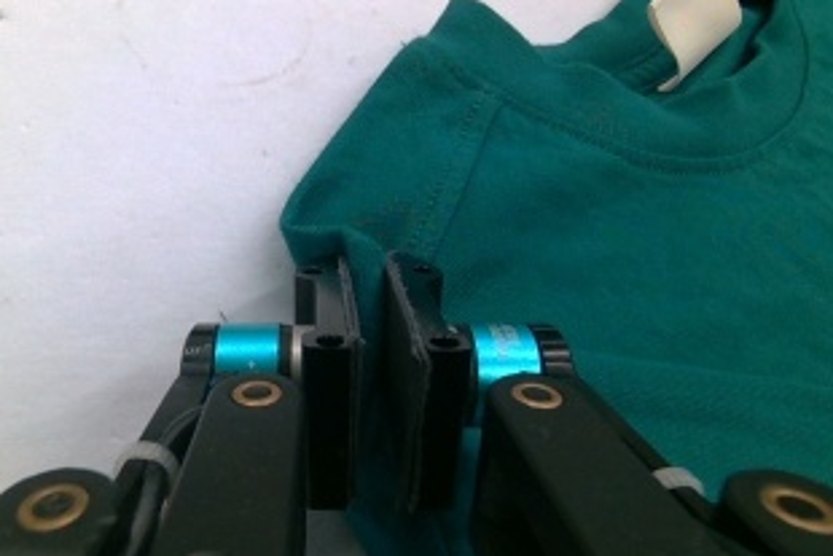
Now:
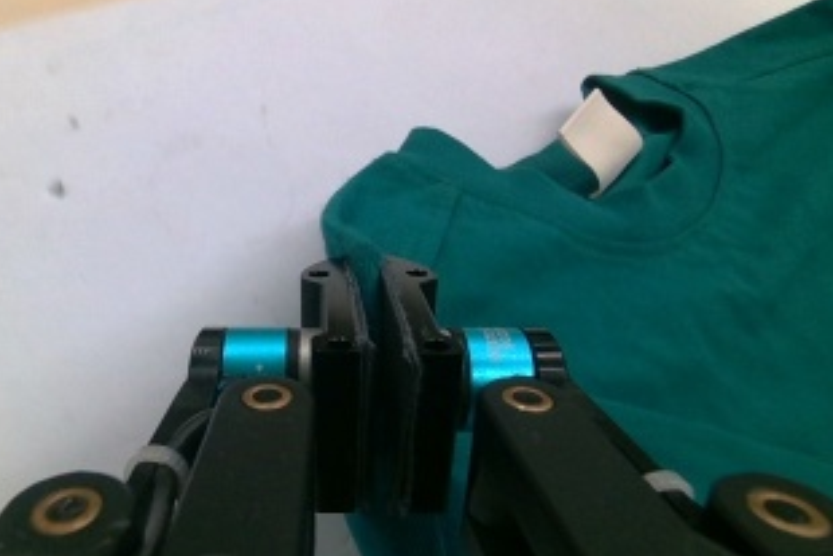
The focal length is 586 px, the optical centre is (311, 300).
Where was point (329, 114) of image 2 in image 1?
out of view
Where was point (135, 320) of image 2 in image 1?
[99, 177]
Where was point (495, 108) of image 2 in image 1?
out of view
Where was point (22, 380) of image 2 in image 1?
out of view
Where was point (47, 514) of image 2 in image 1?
on the gripper
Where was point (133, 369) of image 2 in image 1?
[96, 239]
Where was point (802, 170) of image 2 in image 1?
out of view
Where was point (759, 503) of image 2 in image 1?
on the gripper
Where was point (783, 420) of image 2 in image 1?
out of view
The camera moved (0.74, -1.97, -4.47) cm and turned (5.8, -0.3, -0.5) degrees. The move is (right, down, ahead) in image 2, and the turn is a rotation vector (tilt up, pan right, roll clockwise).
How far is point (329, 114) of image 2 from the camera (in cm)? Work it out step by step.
Match in image 1: out of view, so can't triangulate
Estimated depth ≈ 23.3 cm
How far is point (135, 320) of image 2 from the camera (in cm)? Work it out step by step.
Match in image 1: (99, 177)
Lens distortion: small
Without the rotation = (99, 177) rotated by (-5.8, 0.3, 0.5) degrees = (107, 236)
Shift in y = 236 − 320 = -84 px
Pixels from centre = 236 − 300 = -64 px
Depth = (focal length × move down − pixels from centre × move ahead) ÷ shift = (586 × (-1.97) − (-64) × (-4.47)) ÷ (-84) = (-1154.42 − 286.08) ÷ (-84) = -1440.5 ÷ (-84) = 17.1 cm
